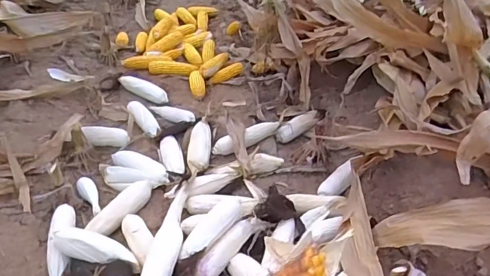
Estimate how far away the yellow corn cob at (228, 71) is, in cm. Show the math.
Edges: (209, 82), (243, 65)
Actual size ≈ 14.3 cm
Size in pixels = √((243 − 209)² + (82 − 65)²) = 38 px
Focal length ≈ 440 px
Depth = focal length × actual size / size in pixels = 440 × 14.3 / 38 = 165.6 cm
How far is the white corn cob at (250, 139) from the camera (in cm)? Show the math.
Edges: (212, 151), (280, 124)
Actual size ≈ 21.8 cm
Size in pixels = √((280 − 212)² + (151 − 124)²) = 73 px
Depth = focal length × actual size / size in pixels = 440 × 21.8 / 73 = 131.4 cm
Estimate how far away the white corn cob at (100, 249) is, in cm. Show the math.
Edges: (52, 238), (136, 259)
Actual size ≈ 18.6 cm
Size in pixels = √((136 − 52)² + (259 − 238)²) = 87 px
Depth = focal length × actual size / size in pixels = 440 × 18.6 / 87 = 94.1 cm
